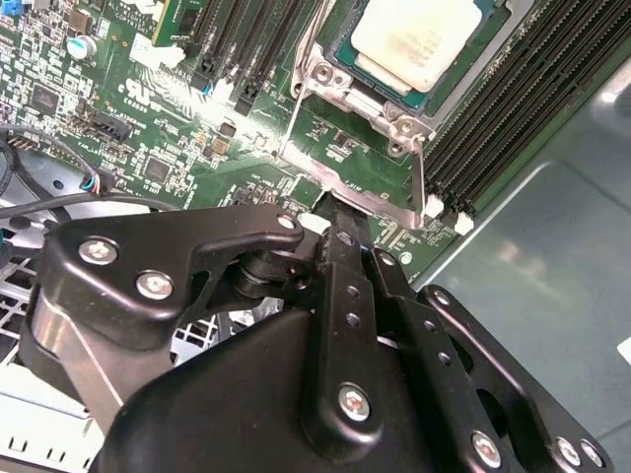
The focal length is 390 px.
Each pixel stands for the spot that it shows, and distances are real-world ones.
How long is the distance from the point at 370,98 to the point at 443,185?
60 millimetres

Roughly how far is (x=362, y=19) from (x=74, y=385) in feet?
0.52

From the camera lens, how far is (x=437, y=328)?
9.6cm

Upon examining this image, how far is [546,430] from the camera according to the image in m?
0.08

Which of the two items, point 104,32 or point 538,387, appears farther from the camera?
point 104,32

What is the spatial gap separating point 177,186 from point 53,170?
0.244ft

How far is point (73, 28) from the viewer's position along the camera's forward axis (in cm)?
16.7

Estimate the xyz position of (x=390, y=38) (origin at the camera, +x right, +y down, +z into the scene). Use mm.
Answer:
(32, -81, 161)

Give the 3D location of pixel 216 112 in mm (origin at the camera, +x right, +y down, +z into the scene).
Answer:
(-47, -59, 187)

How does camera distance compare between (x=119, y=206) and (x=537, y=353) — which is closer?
(x=537, y=353)

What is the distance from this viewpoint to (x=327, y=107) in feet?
0.61

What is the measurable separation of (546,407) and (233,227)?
8.6cm

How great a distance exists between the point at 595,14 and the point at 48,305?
217 mm

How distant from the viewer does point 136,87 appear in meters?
0.18

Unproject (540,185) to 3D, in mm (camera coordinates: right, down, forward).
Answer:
(111, -24, 189)

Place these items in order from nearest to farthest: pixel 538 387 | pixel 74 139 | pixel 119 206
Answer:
pixel 538 387 < pixel 74 139 < pixel 119 206

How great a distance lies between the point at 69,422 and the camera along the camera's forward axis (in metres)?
0.19

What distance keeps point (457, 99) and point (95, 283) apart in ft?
0.56

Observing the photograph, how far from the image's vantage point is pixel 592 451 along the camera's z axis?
0.08 metres

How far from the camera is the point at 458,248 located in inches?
8.75

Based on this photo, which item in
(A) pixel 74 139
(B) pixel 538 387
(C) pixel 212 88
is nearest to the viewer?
(B) pixel 538 387

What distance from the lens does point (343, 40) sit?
165mm
